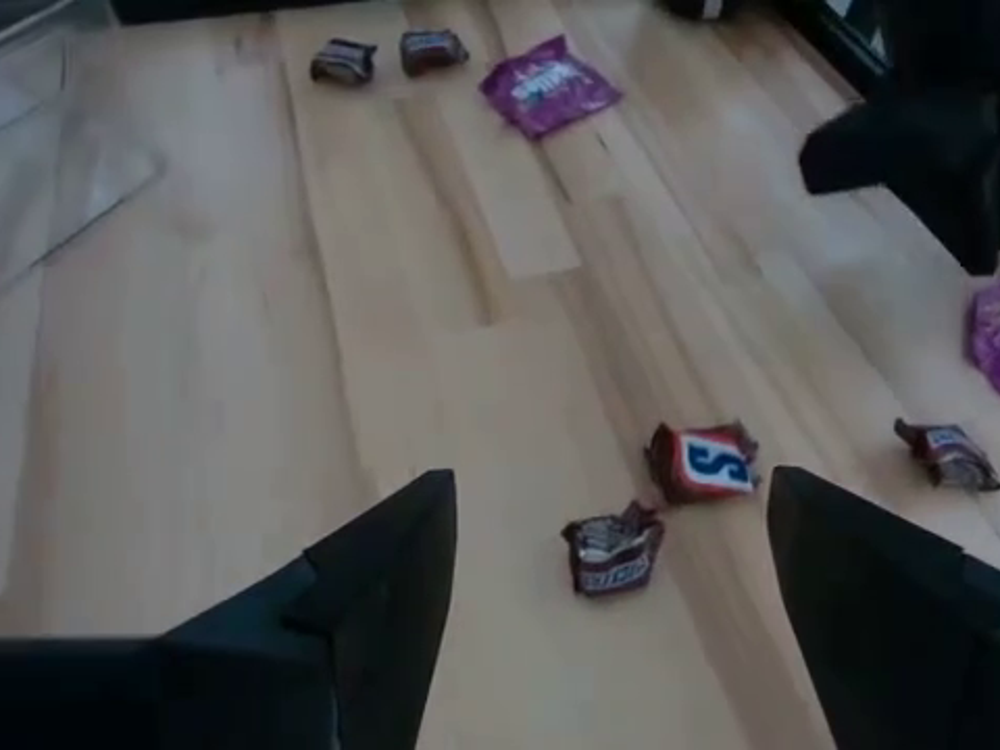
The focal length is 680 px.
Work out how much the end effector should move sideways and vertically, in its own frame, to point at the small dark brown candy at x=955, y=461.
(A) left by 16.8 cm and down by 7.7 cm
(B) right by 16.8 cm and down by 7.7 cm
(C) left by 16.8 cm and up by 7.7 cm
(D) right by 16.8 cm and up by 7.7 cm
(B) right by 16.8 cm and down by 7.7 cm
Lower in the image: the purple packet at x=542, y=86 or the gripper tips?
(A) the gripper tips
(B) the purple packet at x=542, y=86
(A) the gripper tips
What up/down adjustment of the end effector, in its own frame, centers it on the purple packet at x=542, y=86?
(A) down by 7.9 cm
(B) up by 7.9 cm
(B) up by 7.9 cm
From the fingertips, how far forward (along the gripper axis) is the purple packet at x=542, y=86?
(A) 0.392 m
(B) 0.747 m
(A) 0.392 m
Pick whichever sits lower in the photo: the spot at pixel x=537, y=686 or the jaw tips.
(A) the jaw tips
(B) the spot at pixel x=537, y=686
(B) the spot at pixel x=537, y=686
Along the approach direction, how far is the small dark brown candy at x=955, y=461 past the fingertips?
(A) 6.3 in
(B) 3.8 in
(A) 6.3 in
